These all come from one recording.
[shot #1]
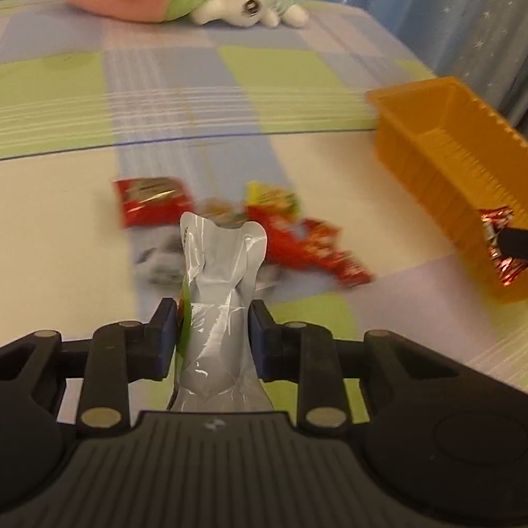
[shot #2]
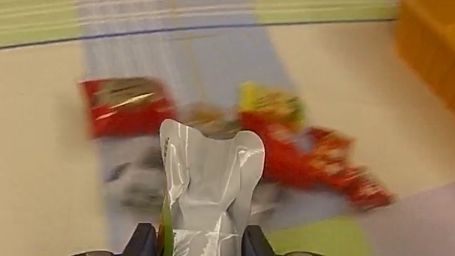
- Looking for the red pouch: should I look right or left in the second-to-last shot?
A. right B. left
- B
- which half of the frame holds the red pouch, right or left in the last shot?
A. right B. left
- B
